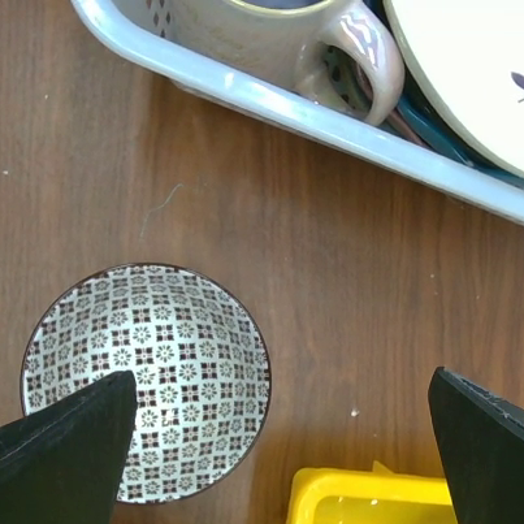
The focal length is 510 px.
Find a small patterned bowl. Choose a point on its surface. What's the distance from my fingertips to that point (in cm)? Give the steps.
Where the fingertips would meet: pixel (281, 381), depth ≈ 14.9 cm
Small patterned bowl: pixel (159, 321), depth ≈ 29.0 cm
Forward = object depth - fingertip depth = 29.0 - 14.9 = 14.1 cm
Right of the fingertips ≈ -7.0 cm
Down from the fingertips ≈ -1.7 cm
Total distance = √(forward² + right² + down²) = √(14.1² + (-7.0)² + (-1.7)²) = 15.8 cm
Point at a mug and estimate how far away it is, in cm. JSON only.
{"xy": [273, 44], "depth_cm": 21.5}
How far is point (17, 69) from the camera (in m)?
0.284
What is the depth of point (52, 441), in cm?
9.7
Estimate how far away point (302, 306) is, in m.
0.323
